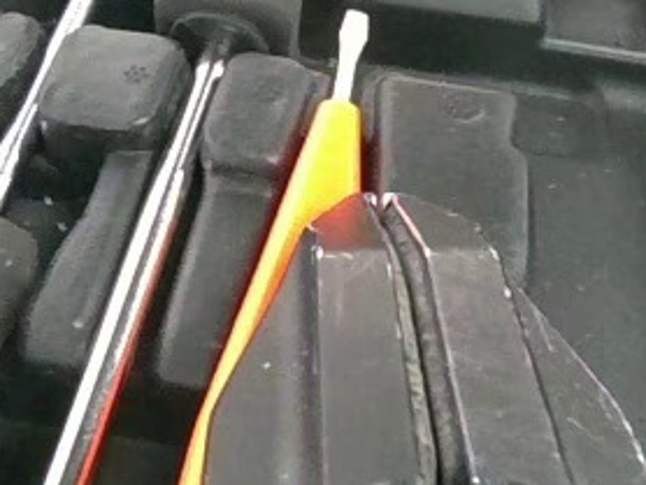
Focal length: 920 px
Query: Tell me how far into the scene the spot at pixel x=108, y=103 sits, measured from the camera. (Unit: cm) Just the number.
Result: 12.1
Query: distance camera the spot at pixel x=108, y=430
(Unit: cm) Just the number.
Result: 10.5
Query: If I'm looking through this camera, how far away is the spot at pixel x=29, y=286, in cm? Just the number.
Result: 10.8
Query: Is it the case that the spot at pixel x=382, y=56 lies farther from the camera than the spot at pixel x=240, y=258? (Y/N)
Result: Y
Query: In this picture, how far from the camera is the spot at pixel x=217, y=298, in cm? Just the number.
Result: 10.7
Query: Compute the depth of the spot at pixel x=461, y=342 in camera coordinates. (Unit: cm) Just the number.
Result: 8.8
